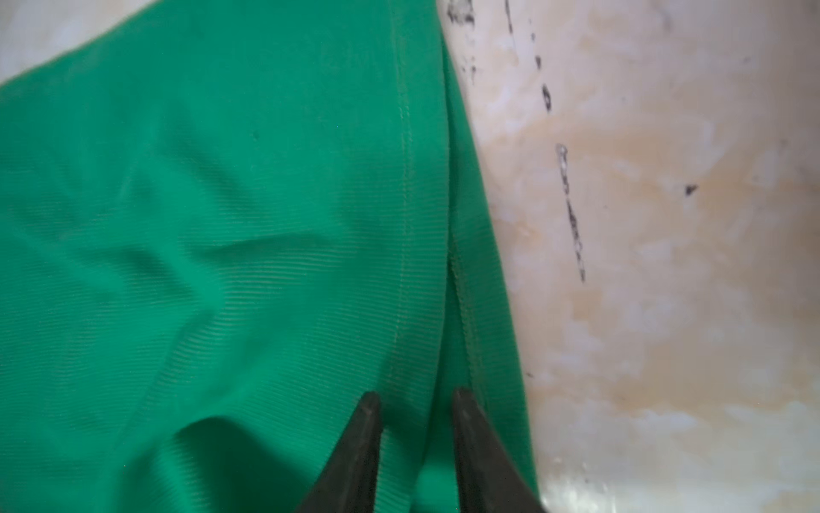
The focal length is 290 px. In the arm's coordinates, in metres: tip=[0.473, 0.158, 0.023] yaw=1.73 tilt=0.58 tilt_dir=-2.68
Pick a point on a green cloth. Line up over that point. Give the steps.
Green cloth: at (417, 400)
Where the gripper would land: (412, 413)
Offset right in the image ~ 0.002 m
Offset up in the image ~ 0.004 m
Image right, in the arm's axes = (cos(yaw), sin(yaw)) = (cos(1.73), sin(1.73)) = (-0.159, 0.987)
Image up, in the arm's axes = (-sin(yaw), cos(yaw)) = (-0.987, -0.159)
Move = offset right * image right + offset up * image up = 0.002 * (-0.159, 0.987) + 0.004 * (-0.987, -0.159) = (-0.004, 0.001) m
New position = tip + move = (0.473, 0.158) + (-0.004, 0.001) = (0.469, 0.159) m
Distance to move = sqrt((-0.004)**2 + 0.001**2) = 0.004 m
Lined up to begin with (within 0.02 m)? 0.004 < 0.02, so yes
